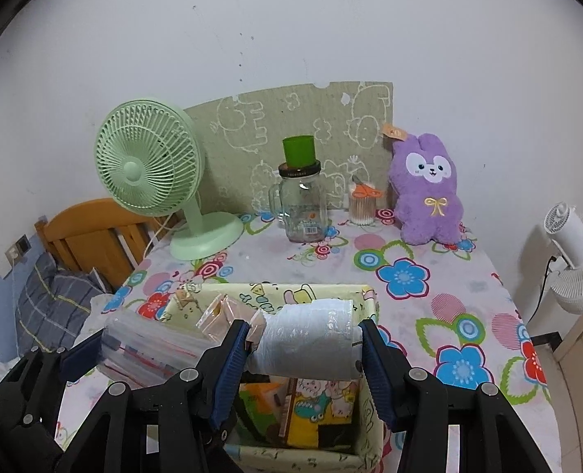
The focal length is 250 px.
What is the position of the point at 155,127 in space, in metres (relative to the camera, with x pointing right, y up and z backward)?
(-0.198, 0.163, -0.307)

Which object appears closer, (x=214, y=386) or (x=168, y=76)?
(x=214, y=386)

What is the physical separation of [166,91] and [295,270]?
51.0 centimetres

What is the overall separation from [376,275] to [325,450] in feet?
0.905

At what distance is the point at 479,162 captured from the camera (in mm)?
439

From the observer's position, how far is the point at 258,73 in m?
0.440

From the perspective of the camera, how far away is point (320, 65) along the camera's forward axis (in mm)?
414

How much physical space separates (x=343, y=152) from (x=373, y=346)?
0.477 meters

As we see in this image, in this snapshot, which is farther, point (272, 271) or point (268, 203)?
point (268, 203)

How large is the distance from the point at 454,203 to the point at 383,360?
41.3 cm

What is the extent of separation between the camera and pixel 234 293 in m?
0.237

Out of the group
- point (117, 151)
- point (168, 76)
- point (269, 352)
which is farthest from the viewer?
point (168, 76)

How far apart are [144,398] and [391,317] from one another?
29.4cm

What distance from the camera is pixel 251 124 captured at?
1.651 ft

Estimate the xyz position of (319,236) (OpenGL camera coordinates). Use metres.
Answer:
(0.051, 0.001, -0.455)

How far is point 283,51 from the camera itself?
408mm

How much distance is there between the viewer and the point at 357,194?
433 millimetres

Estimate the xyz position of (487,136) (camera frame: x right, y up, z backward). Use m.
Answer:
(0.426, 0.238, -0.402)

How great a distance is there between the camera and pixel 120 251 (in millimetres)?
755

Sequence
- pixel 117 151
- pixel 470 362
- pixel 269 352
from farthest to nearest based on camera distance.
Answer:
pixel 117 151 > pixel 470 362 > pixel 269 352

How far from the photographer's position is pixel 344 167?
0.522 m

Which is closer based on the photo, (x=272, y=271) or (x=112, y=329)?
(x=112, y=329)

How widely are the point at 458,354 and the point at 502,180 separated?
473mm
